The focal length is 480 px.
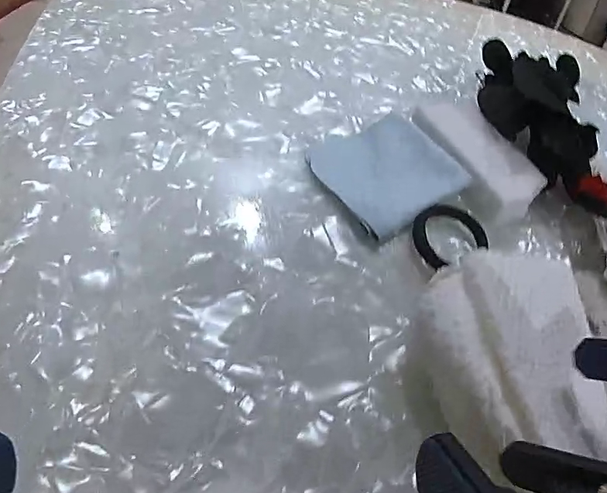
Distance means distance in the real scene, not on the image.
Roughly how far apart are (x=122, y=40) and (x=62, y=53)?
0.161 feet

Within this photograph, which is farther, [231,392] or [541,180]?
[541,180]

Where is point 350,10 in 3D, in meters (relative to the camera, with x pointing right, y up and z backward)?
(0.054, 0.230, -0.423)

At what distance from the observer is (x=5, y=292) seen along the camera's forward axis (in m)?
0.191

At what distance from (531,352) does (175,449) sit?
15.3 centimetres

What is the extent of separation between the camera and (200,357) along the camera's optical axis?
193 millimetres

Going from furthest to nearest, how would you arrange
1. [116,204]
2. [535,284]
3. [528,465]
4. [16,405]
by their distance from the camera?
[116,204]
[535,284]
[16,405]
[528,465]

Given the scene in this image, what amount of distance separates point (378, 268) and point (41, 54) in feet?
0.981

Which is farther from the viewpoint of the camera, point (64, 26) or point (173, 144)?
point (64, 26)

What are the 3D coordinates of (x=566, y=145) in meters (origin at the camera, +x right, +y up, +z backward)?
(0.179, 0.070, -0.279)

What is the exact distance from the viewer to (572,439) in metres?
0.160

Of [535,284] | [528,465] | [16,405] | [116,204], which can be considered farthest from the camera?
[116,204]

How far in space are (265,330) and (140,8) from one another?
0.327m

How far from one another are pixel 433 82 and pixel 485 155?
112 mm

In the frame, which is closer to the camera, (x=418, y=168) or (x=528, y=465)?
(x=528, y=465)

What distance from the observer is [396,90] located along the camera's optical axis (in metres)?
0.345

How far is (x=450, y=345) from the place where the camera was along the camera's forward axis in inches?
7.30

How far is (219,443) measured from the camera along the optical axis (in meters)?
0.173

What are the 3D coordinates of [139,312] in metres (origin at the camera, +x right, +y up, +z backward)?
(-0.072, -0.029, -0.200)

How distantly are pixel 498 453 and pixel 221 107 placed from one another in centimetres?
25.1

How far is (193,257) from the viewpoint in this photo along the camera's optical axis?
22.3 cm

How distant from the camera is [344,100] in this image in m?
0.322

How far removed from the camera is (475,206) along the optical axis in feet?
0.916
